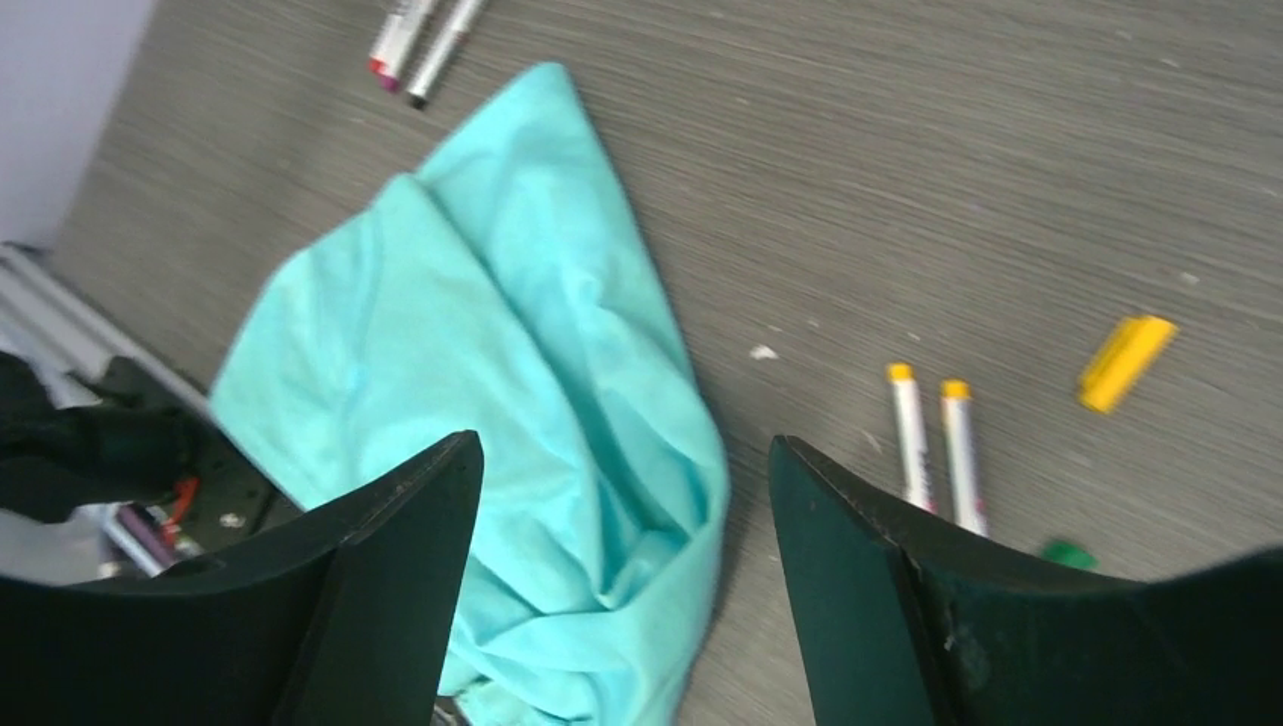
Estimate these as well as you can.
<question>Measure longest side of the object near <1126, 360>.</question>
<answer>Best guess, 4.3 cm.</answer>
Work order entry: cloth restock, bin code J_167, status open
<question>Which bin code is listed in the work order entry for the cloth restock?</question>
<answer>The bin code listed is J_167.</answer>
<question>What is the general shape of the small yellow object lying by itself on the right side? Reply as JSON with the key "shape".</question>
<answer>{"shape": "rectangular block"}</answer>
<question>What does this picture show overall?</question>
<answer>A gripper's two dark fingers hover over a wood-grain surface holding a crumpled cloth, several slim markers and a few small coloured objects.</answer>
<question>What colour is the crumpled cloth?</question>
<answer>Turquoise</answer>
